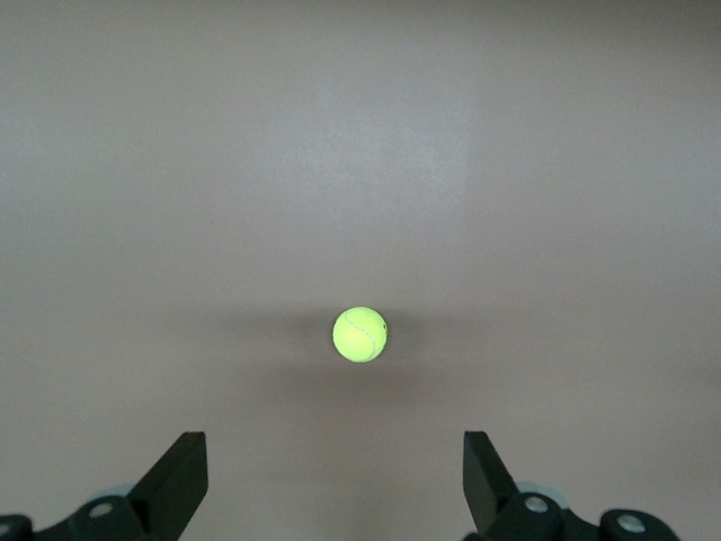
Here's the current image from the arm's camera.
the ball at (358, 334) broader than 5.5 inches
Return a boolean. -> False
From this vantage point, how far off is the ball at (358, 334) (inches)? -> 18.9 inches.
